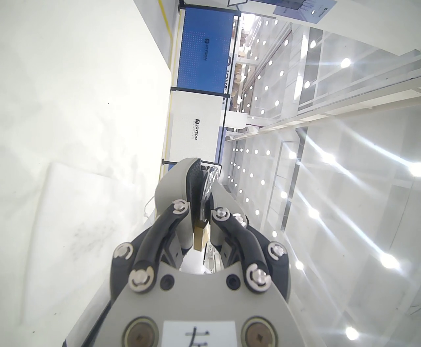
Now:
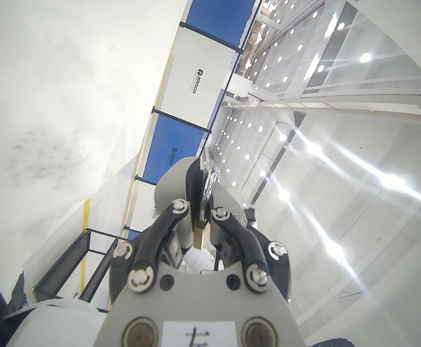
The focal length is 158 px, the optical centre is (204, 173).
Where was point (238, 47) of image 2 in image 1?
[225, 92]
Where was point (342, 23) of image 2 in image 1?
[313, 41]
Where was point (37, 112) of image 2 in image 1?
[85, 211]
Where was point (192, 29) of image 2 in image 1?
[183, 90]
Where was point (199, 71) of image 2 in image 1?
[196, 120]
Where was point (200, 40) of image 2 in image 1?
[191, 96]
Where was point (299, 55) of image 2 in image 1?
[283, 79]
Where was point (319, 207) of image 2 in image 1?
[356, 217]
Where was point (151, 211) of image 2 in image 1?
hidden
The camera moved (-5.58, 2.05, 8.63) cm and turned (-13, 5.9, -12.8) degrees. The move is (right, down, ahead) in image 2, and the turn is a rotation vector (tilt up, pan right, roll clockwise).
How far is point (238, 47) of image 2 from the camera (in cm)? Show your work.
Match in image 1: (225, 92)
Lens distortion: too large to triangulate
Depth ≈ 245.2 cm
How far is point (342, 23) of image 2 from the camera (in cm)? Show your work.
Match in image 1: (313, 41)
Lens distortion: too large to triangulate
Depth ≈ 642.6 cm
